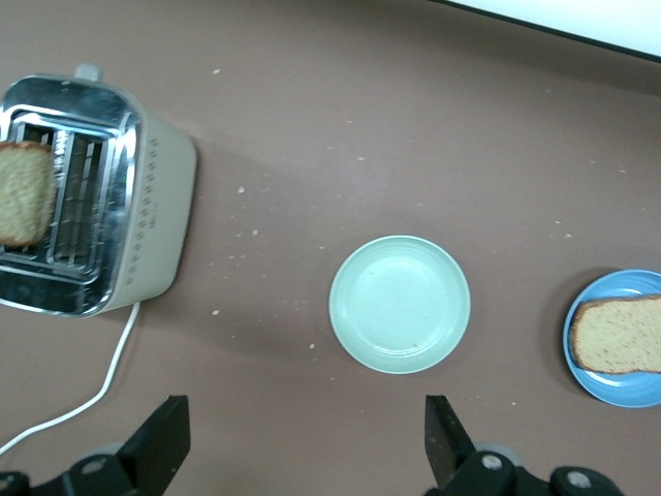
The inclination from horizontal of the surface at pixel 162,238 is 90°.
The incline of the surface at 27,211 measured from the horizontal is 58°.
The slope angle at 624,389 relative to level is 17°.
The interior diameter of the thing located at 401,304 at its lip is 18.6cm.
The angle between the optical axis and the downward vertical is 2°.
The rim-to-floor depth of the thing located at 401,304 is 1.2cm.
